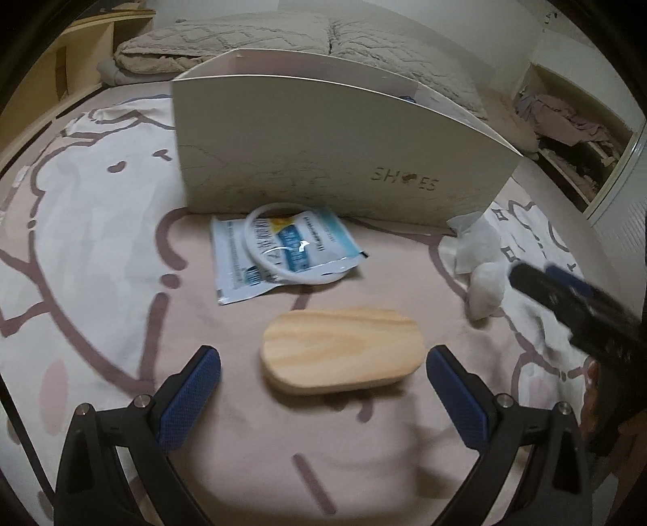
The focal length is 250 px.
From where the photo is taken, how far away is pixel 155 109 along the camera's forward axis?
255 millimetres

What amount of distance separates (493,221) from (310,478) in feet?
1.17

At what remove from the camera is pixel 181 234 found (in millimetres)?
162

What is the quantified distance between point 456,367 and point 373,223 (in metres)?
0.15

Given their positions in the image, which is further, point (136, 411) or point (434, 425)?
point (434, 425)

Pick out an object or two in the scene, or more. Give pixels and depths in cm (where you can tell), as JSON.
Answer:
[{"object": "blue-and-white sachet", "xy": [282, 251], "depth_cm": 15.8}, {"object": "oval wooden block", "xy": [343, 348]}, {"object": "white ring", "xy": [307, 280]}]

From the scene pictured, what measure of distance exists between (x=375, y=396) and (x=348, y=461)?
0.131 feet

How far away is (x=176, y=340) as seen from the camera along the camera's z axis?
11.7 centimetres

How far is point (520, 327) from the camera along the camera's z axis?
6.99 inches

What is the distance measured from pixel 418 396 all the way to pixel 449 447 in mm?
40

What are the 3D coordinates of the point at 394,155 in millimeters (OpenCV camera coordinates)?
(55, -92, 166)

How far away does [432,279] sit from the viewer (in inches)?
7.38

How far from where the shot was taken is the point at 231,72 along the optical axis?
237mm

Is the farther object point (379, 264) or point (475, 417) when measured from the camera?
point (379, 264)

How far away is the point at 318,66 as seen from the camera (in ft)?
0.91

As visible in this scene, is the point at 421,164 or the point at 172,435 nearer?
the point at 172,435

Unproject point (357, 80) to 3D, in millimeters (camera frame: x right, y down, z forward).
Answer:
(57, -313, 300)

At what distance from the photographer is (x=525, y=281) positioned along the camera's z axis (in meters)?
0.12
